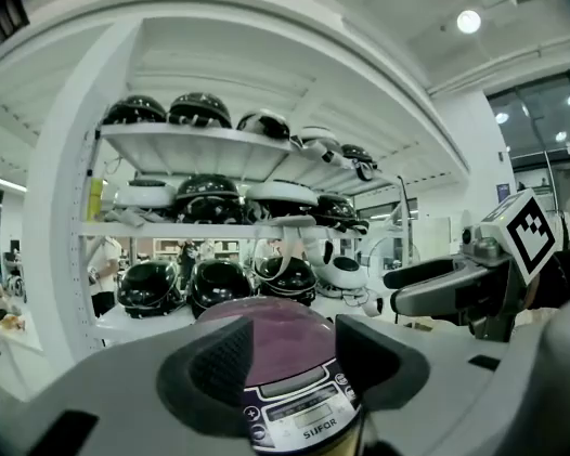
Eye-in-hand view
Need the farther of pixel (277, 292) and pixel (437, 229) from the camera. Looks like pixel (437, 229).
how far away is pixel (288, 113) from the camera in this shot I'd estimate 5.8 ft.
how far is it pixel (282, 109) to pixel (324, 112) That's roughly 1.6 ft.
